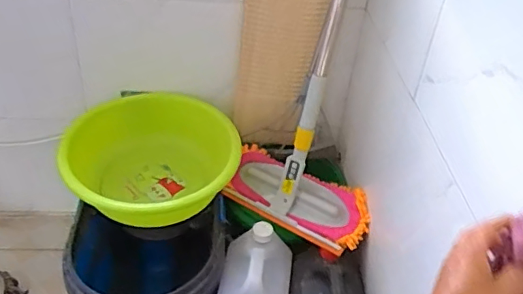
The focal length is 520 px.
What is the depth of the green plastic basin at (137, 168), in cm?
103.4
